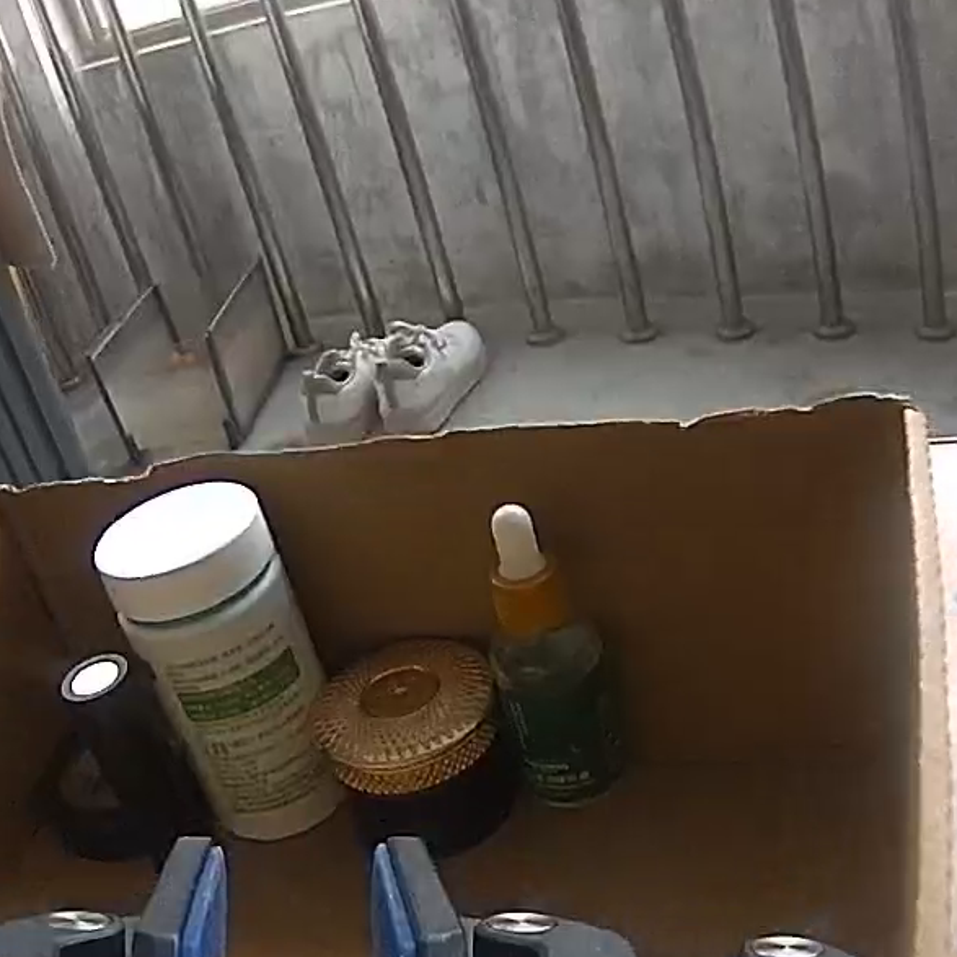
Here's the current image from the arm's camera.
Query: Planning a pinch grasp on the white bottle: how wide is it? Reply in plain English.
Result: The estimated width of the white bottle is 47 mm.
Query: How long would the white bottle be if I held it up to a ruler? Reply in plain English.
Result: The longest side of the white bottle is approximately 116 mm.
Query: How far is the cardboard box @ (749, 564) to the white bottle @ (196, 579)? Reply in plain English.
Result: distance from the cardboard box @ (749, 564) to the white bottle @ (196, 579) is roughly 157 mm
